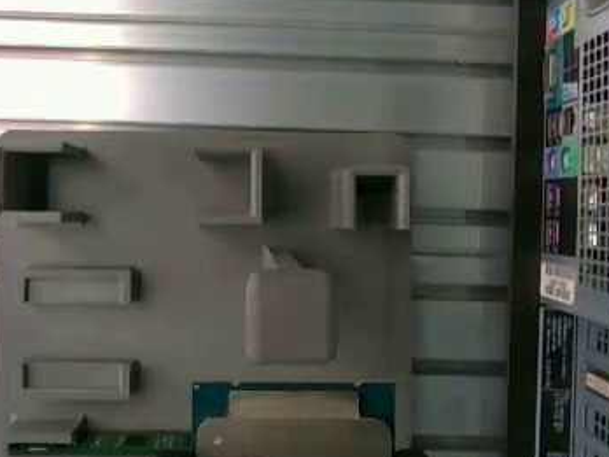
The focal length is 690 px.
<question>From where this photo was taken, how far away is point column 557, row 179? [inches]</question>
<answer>13.4 in</answer>
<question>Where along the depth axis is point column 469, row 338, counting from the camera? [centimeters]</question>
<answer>37.5 cm</answer>
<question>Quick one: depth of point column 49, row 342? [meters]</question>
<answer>0.354 m</answer>
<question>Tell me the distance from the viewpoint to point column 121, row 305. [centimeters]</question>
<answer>35.6 cm</answer>
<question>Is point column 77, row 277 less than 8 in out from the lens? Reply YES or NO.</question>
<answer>NO</answer>
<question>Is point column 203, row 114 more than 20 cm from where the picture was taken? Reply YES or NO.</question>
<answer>YES</answer>
